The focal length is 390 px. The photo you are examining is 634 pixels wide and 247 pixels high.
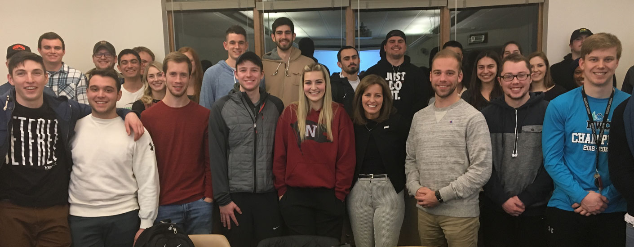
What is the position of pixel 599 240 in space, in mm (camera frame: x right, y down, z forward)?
(1564, 645, 2156)

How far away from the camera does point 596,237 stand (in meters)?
2.16

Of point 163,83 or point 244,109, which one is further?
point 163,83

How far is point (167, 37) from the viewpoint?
5.02 meters

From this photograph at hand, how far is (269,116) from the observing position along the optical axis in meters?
2.64

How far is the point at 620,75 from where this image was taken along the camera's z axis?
4648 millimetres

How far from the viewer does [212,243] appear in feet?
6.90

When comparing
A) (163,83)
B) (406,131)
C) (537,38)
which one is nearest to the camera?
(406,131)

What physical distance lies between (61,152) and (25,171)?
0.20 metres

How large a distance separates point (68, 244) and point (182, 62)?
4.20ft

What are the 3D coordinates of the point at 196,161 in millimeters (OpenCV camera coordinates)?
(-790, 251, 2553)

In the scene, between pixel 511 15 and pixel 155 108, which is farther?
pixel 511 15

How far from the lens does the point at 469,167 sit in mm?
2299

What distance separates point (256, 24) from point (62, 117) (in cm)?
305

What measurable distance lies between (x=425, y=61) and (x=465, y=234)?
9.39 feet

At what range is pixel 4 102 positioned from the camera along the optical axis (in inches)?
87.3

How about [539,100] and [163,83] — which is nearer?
[539,100]

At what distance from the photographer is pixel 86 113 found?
95.9 inches

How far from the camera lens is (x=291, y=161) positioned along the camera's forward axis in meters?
2.51

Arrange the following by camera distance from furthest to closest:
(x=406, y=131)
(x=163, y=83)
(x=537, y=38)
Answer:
(x=537, y=38)
(x=163, y=83)
(x=406, y=131)

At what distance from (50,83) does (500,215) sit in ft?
12.1

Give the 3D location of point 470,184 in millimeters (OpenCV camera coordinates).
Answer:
(891, 352, 2256)

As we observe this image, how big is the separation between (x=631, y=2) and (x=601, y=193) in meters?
3.82
